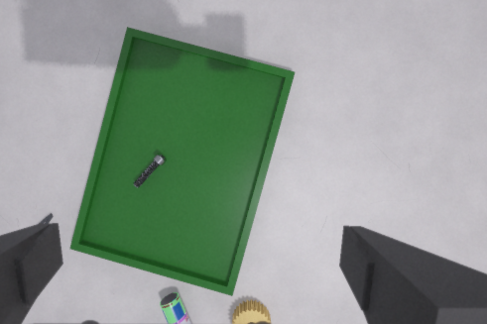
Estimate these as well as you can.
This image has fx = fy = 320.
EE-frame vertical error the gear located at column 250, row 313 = 19.1 cm down
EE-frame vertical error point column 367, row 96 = 2.3 cm up
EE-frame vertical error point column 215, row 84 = 3.5 cm up
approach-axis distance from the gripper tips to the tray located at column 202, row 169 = 21.0 cm
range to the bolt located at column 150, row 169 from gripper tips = 22.1 cm
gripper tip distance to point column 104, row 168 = 25.3 cm
